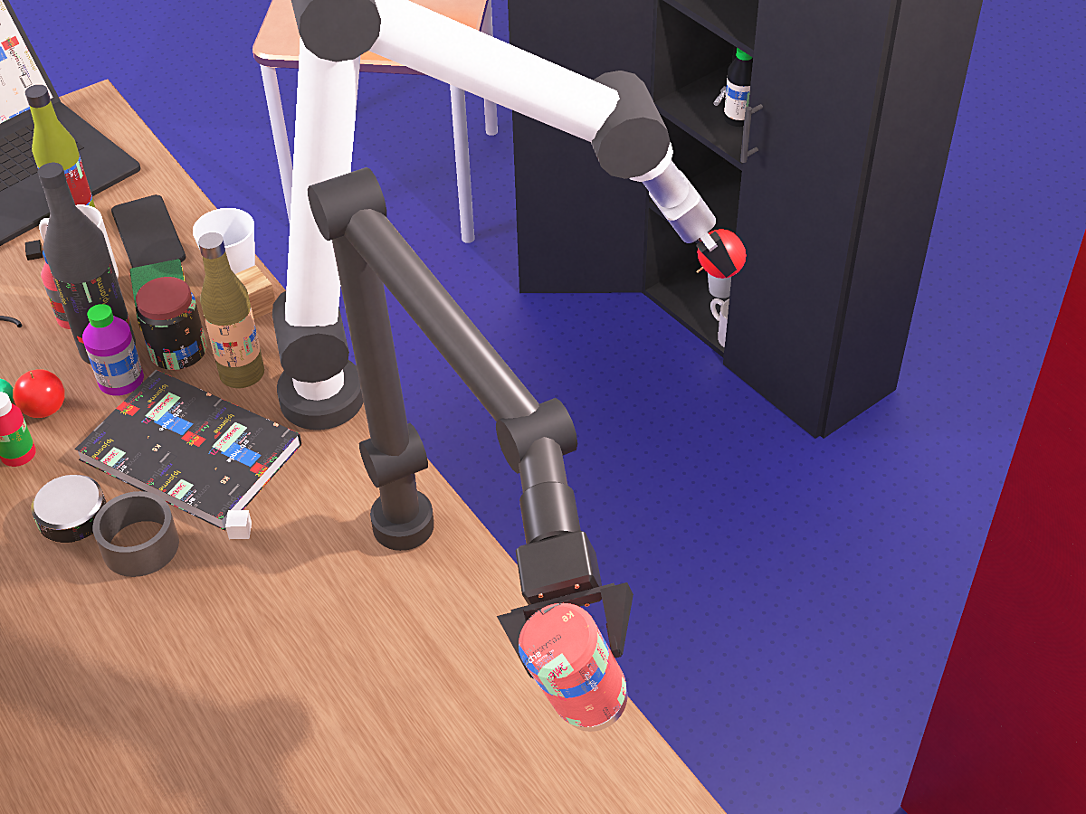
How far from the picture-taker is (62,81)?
3.721 meters

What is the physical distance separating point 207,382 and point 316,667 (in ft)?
1.582

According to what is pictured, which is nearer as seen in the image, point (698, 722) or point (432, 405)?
point (698, 722)

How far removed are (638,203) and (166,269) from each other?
1147 mm

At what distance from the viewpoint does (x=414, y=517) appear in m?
1.799

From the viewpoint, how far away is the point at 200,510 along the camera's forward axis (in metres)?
1.839

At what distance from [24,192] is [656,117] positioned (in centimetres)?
106.7

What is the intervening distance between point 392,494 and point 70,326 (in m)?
0.550

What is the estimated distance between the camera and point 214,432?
6.289 feet

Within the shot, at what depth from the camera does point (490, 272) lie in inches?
127.00

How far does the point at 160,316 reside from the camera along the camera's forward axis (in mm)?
1946

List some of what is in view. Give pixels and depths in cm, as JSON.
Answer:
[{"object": "jar", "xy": [574, 667], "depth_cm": 126.8}]

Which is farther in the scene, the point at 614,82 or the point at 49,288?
the point at 49,288

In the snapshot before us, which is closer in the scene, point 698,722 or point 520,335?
point 698,722

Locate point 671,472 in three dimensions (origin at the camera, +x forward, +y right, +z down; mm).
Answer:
(2843, 239, 123)

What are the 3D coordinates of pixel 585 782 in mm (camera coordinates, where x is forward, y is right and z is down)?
(1601, 44, 396)

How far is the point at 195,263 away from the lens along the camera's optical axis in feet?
7.105

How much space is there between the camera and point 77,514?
1.815 m
